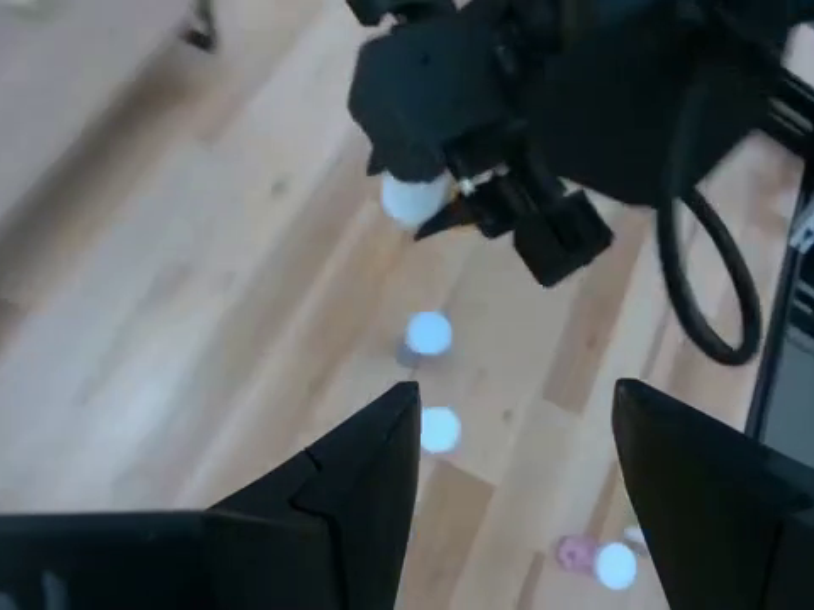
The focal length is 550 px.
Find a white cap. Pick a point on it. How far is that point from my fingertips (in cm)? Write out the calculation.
Where the fingertips would meet: at (517, 406), depth ≈ 11.0 cm
White cap: at (618, 565), depth ≈ 33.1 cm
Forward = object depth − fingertip depth = 33.1 − 11.0 = 22.1 cm
Right of the fingertips ≈ 8.2 cm
Down from the fingertips ≈ 13.5 cm
Straight-line distance = √(forward² + right² + down²) = √(22.1² + 8.2² + 13.5²) = 27.2 cm
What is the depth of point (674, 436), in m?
0.080
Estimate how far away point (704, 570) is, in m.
0.074
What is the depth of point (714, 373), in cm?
46.7
